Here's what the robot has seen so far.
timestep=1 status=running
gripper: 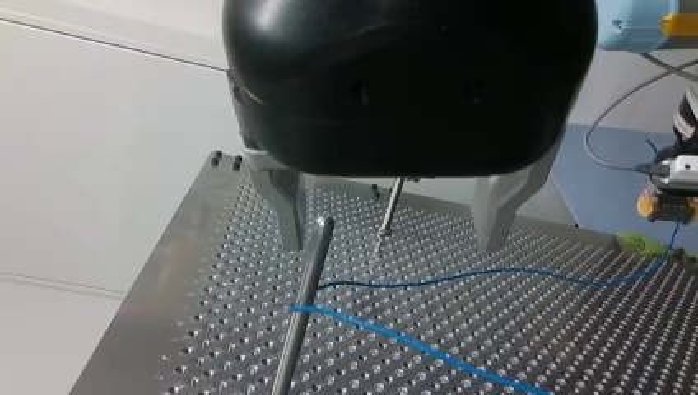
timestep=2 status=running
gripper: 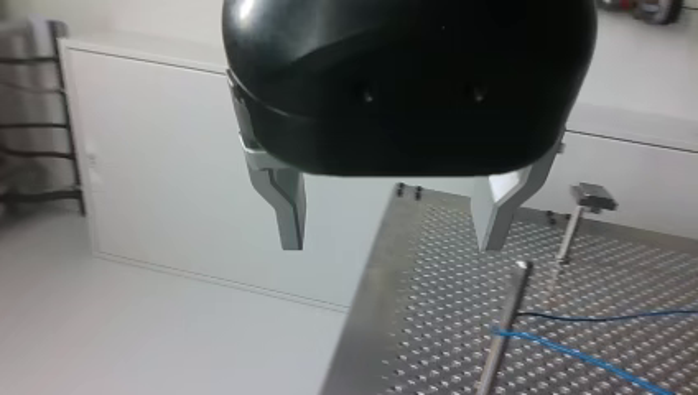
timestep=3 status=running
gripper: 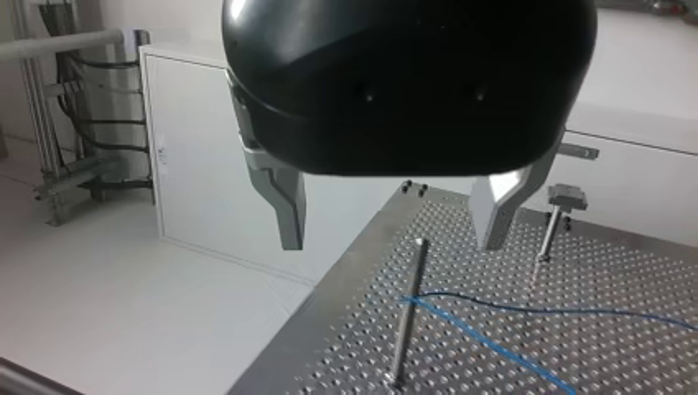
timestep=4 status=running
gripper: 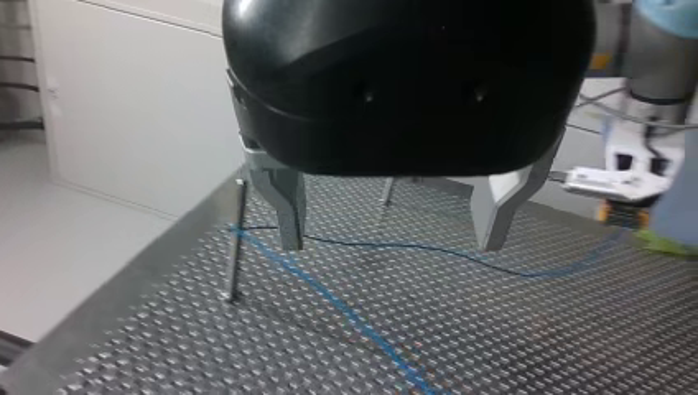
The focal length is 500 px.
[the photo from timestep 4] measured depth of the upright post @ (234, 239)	53.1 cm
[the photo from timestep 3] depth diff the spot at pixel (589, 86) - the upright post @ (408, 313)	92.7 cm
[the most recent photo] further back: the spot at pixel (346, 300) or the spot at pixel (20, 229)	the spot at pixel (20, 229)
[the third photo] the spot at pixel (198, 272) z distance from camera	174.4 cm
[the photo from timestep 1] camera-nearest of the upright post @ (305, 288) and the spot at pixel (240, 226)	the upright post @ (305, 288)
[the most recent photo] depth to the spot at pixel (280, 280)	61.9 cm
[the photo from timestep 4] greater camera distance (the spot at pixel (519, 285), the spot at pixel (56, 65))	the spot at pixel (56, 65)
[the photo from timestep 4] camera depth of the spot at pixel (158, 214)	181.2 cm
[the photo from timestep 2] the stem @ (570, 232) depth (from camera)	66.8 cm
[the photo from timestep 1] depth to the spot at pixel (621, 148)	122.3 cm
